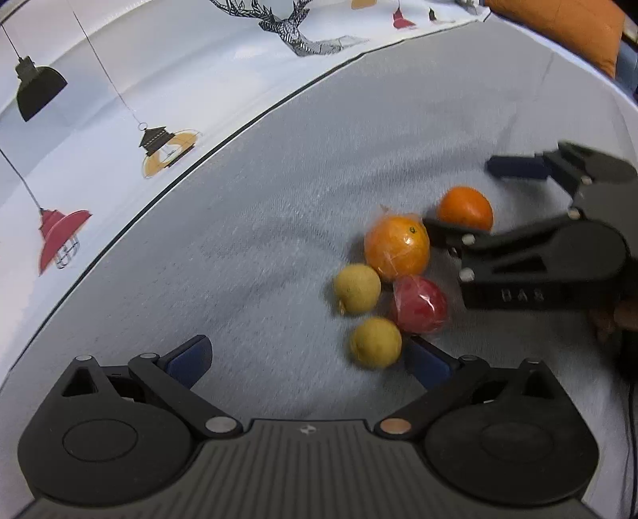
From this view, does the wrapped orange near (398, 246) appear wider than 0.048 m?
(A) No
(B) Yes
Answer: (A)
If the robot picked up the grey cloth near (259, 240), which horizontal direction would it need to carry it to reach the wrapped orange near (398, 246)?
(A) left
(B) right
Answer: (B)
